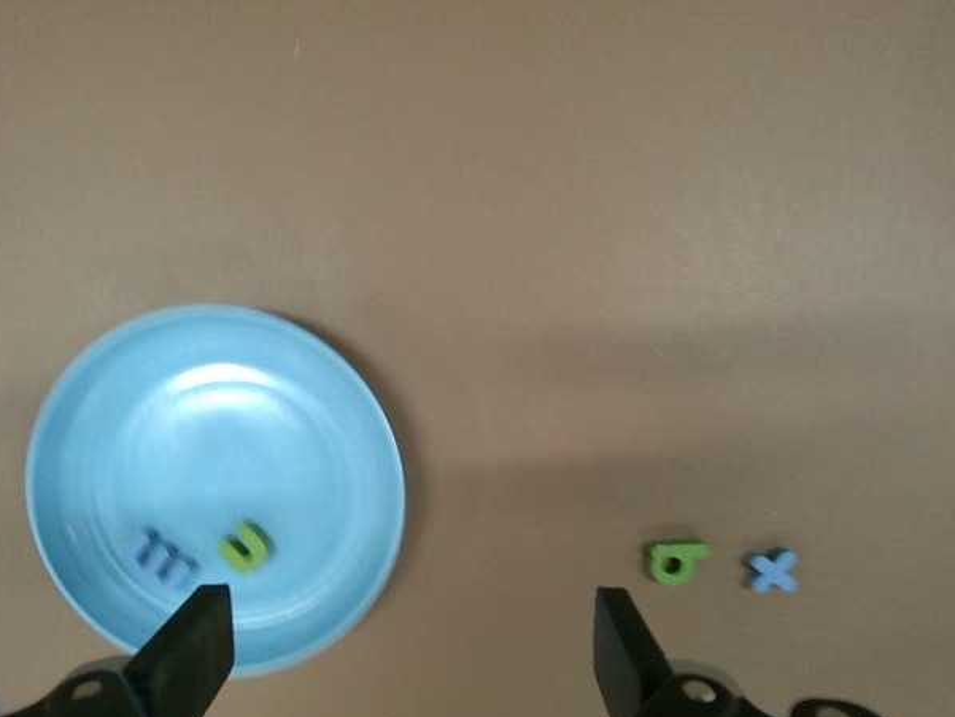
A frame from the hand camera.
Give the lateral move that would center the gripper on the blue letter at (164, 555). -> Probably 0.151 meters left.
The yellow-green letter at (247, 547) is on the left or the right of the end effector? -> Left, I think.
Given the gripper's current pointing direction, how far ahead of the fingertips is the yellow-green letter at (247, 547)? -> The yellow-green letter at (247, 547) is 0.180 meters ahead.
After a 0.09 meters push forward along its pointing axis, is the end effector still shy of the blue letter at (164, 555)? -> yes
